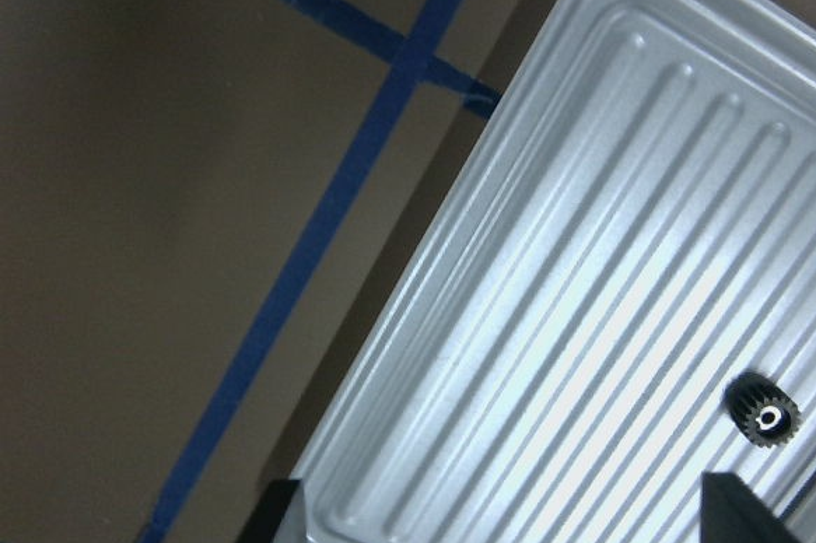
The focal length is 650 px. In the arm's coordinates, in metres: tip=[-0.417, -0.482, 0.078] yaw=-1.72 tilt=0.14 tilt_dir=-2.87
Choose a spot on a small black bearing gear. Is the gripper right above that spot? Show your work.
Small black bearing gear: at (766, 416)
Spot straight below the gripper: (472, 372)
Gap right in the image ~ 0.108 m
Gap up in the image ~ -0.018 m
Image right, in the arm's axes = (cos(yaw), sin(yaw)) = (cos(-1.72), sin(-1.72)) = (-0.149, -0.989)
Image up, in the arm's axes = (-sin(yaw), cos(yaw)) = (0.989, -0.149)
Move = gap right * image right + gap up * image up = 0.108 * (-0.149, -0.989) + (-0.018) * (0.989, -0.149) = (-0.034, -0.104) m
Target = tip + move = (-0.417, -0.482) + (-0.034, -0.104) = (-0.451, -0.586) m
Distance to move = sqrt((-0.034)**2 + (-0.104)**2) = 0.109 m
Lined up (within 0.02 m)? 0.109 >= 0.02, so no
